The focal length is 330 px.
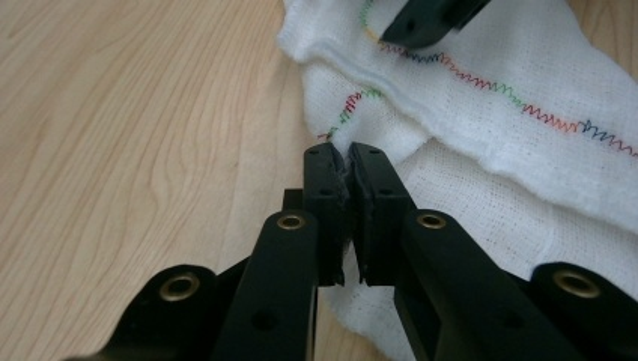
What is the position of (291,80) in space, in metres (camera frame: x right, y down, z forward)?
(-0.013, -0.047, 0.152)

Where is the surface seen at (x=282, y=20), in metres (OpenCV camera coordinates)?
(-0.019, -0.083, 0.168)

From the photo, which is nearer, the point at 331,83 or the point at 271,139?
the point at 331,83

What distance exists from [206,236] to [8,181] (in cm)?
10.3

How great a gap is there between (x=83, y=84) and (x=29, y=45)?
52 mm

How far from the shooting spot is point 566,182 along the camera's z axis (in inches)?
4.02

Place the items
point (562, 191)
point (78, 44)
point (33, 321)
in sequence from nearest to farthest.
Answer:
point (562, 191)
point (33, 321)
point (78, 44)

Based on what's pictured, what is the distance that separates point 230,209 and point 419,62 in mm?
91

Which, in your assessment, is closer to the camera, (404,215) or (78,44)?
(404,215)

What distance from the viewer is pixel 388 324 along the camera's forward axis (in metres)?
0.093

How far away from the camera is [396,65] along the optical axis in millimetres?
118

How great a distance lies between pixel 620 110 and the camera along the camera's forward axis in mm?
108

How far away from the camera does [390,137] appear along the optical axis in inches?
4.24

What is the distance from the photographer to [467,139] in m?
0.107

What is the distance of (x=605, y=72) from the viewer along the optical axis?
11.6 centimetres

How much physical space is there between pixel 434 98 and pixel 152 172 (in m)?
0.119

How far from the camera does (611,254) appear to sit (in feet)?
0.314

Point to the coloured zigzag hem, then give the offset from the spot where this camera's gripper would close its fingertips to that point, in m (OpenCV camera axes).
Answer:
(497, 86), offset (0.054, -0.036, 0.005)
